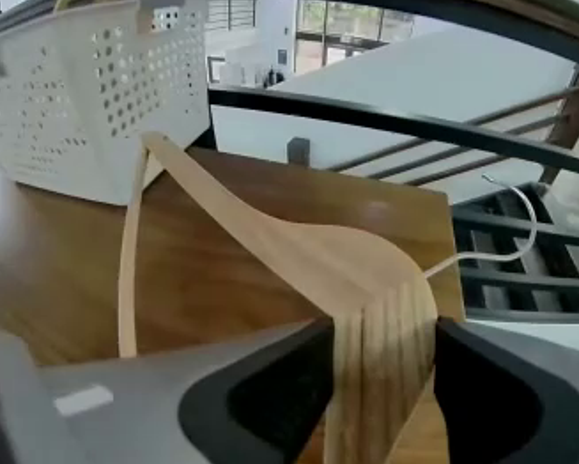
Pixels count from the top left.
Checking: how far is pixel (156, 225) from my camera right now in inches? 12.9
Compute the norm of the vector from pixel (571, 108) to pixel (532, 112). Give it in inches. 11.6
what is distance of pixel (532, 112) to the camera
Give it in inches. 46.3
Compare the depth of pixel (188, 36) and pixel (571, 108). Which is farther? pixel (571, 108)
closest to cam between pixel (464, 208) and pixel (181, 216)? pixel (181, 216)
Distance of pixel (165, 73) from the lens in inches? 13.2
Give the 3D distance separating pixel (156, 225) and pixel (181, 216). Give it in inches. 1.3
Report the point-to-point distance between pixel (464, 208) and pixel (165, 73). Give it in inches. 82.5
